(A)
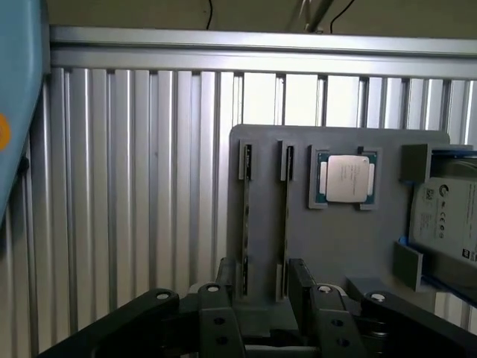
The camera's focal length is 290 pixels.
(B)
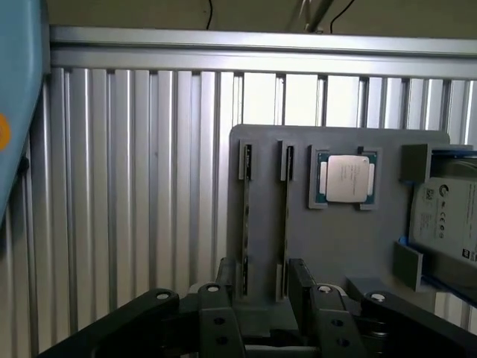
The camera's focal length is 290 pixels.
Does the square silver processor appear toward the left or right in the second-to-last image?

Right

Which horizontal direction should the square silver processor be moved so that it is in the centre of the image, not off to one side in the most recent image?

Left

